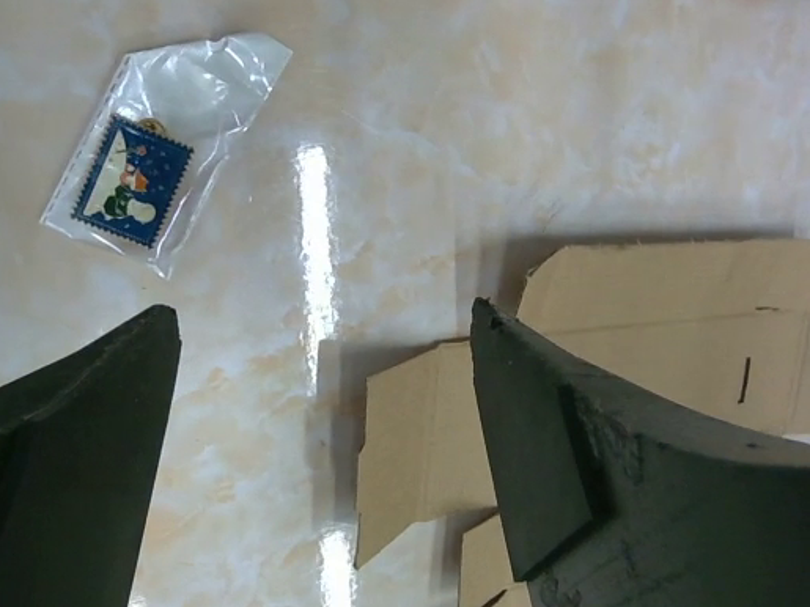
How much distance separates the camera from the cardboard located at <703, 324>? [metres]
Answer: 0.352 m
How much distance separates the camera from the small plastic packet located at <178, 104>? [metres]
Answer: 0.217 m
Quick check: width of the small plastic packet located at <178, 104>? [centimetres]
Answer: 4.6 cm
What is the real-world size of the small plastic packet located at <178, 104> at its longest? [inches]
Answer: 3.2 in
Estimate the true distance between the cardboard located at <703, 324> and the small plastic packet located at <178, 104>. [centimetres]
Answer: 31.9 cm
